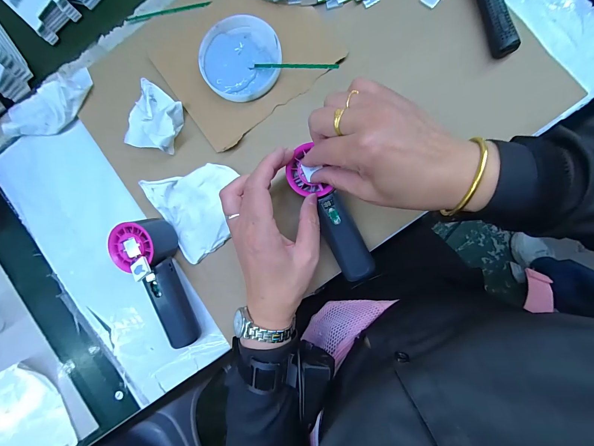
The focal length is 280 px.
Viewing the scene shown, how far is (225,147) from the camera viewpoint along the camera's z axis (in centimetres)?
35.0

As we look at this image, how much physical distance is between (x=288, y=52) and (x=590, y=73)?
34.9 cm

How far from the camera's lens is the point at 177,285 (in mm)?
333

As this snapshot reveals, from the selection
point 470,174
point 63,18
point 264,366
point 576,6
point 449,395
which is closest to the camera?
point 449,395

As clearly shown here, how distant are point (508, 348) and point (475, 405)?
41 millimetres

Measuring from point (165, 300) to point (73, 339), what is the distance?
163 millimetres

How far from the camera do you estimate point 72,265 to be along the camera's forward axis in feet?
1.210

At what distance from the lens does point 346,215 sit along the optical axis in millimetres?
308

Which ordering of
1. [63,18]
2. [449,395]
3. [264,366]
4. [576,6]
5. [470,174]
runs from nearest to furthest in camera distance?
[449,395] → [470,174] → [264,366] → [576,6] → [63,18]

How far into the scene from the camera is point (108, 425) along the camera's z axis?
0.357 metres

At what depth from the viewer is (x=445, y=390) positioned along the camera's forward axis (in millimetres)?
185

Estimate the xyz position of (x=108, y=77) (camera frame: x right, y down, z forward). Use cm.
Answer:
(-25.2, -19.4, 37.0)

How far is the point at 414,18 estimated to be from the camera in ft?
1.131

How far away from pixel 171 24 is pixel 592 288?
1.046 metres

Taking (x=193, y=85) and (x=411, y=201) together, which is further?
(x=193, y=85)

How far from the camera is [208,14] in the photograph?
1.185ft

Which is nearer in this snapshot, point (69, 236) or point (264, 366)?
point (264, 366)

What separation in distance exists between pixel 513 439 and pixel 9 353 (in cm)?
54.8

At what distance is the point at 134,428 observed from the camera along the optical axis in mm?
607

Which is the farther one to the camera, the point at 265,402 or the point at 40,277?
the point at 40,277

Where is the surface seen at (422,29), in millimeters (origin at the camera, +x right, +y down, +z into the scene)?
(154, -237, 343)

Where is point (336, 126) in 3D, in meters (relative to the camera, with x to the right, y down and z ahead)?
(0.032, -0.077, 0.223)

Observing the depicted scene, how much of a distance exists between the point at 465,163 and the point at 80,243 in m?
0.447
